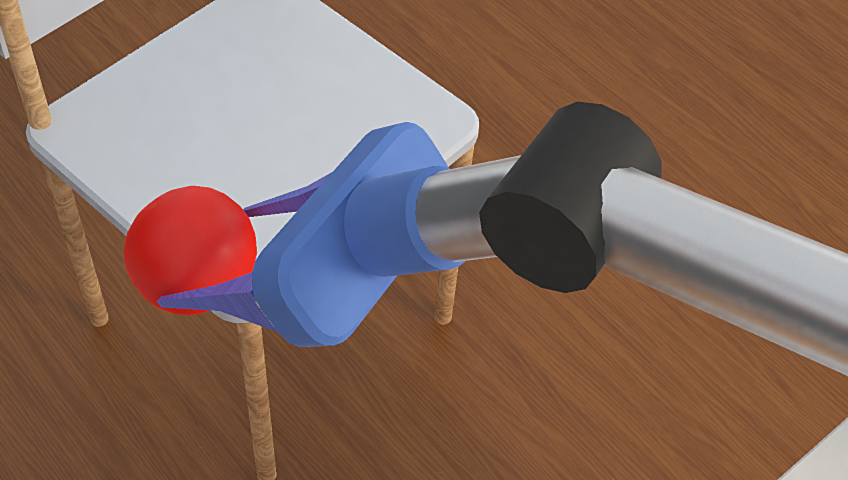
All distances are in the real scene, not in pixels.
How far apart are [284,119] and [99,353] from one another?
552mm

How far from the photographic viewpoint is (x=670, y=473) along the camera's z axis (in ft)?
5.898

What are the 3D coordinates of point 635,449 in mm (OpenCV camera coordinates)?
(315, 312, 1818)

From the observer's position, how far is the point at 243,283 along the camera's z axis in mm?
582

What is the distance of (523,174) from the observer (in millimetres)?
473

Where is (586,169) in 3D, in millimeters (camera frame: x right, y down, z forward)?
(63, -27, 470)

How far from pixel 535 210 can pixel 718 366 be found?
4.985ft

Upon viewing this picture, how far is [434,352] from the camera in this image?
1.899 meters

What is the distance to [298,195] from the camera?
65.8 cm

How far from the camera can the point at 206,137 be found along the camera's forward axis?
60.32 inches

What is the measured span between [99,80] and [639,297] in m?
0.919

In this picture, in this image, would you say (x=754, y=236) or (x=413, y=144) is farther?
(x=413, y=144)

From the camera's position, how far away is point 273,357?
187.9 centimetres

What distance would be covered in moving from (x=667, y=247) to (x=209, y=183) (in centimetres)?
109.6

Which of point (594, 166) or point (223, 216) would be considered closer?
point (594, 166)

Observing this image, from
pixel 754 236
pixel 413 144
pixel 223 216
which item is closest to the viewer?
pixel 754 236

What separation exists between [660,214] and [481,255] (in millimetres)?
92

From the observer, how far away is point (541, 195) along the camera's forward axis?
1.513 feet

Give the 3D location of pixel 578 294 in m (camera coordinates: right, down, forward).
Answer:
(0.251, 0.088, 1.979)

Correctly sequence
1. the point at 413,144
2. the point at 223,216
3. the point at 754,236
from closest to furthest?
the point at 754,236, the point at 413,144, the point at 223,216

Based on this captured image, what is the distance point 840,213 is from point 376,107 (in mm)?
952

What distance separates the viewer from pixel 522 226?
0.478 metres
